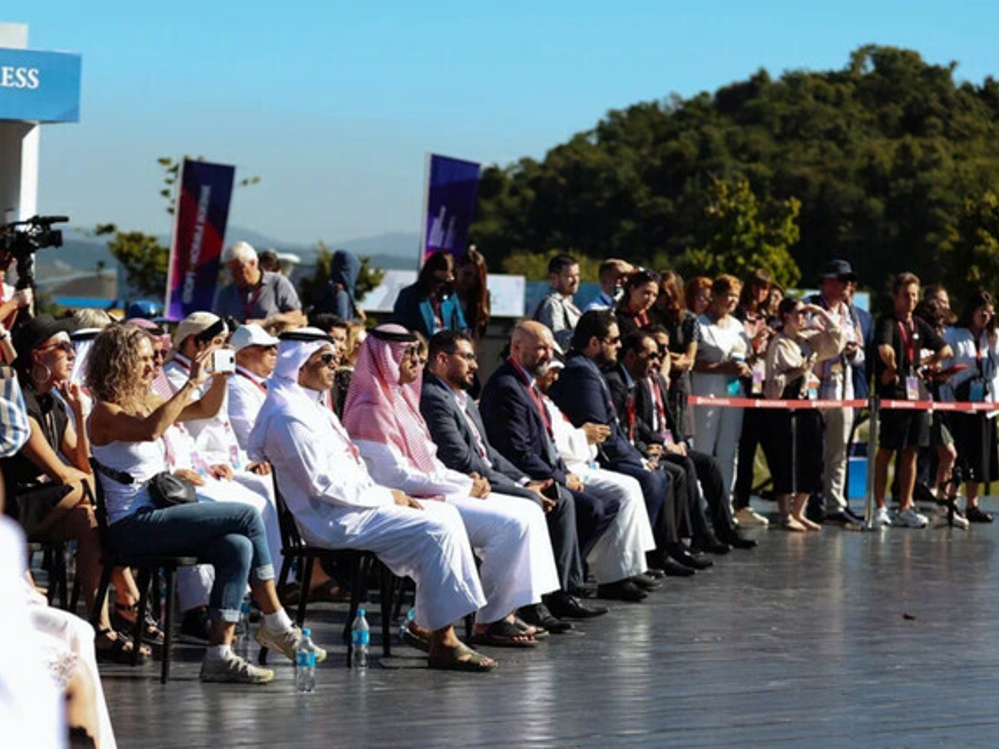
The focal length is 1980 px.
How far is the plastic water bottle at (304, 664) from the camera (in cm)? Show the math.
Opposite edges: (309, 629), (301, 693)
Real size ≈ 22.8 cm
Apparent size = √((309 - 301)² + (693 - 629)²) = 64 px
Distance = focal length × real size / apparent size = 1980 × 22.8 / 64 = 705.4 cm
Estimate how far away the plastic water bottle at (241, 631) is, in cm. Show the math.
Opposite edges: (246, 594), (239, 652)
Real size ≈ 24.6 cm
Apparent size = √((246 - 239)² + (652 - 594)²) = 58 px
Distance = focal length × real size / apparent size = 1980 × 24.6 / 58 = 839.8 cm
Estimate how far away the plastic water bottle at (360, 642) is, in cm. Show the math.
Opposite edges: (360, 607), (360, 670)
Real size ≈ 24.0 cm
Apparent size = 670 - 607 = 63 px
Distance = focal length × real size / apparent size = 1980 × 24.0 / 63 = 754.3 cm
